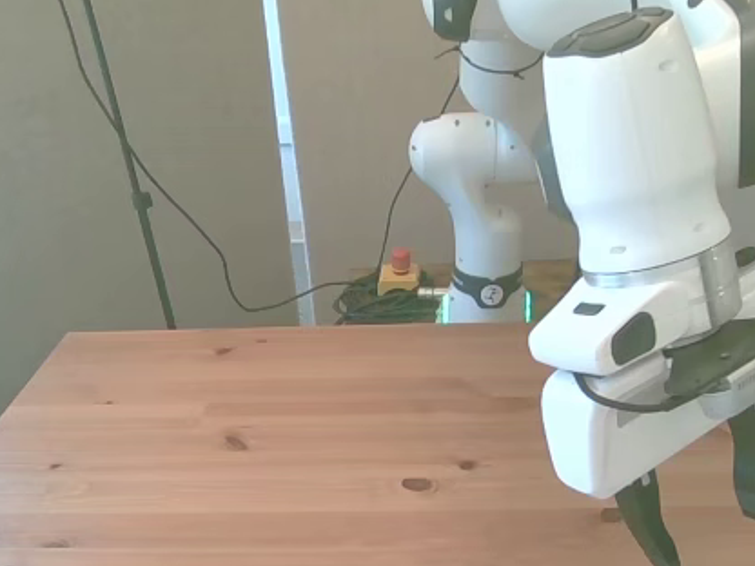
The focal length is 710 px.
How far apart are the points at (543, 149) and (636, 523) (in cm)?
25.4
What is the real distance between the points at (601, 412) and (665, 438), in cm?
5.9
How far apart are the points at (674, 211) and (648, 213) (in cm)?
1.4
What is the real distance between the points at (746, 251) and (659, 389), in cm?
11.8
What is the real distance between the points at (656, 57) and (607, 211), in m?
0.08
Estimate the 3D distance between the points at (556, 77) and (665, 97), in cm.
6.0
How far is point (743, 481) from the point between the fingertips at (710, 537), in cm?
4.7
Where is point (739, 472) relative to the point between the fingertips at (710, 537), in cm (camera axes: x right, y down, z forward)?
2.3, -4.6, 0.5
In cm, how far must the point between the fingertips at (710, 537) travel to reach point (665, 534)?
6.0
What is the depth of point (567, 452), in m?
0.43
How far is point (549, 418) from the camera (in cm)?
43.7
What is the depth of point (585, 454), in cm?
41.7
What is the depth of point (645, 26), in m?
0.37
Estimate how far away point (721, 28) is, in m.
0.48
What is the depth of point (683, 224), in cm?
39.5
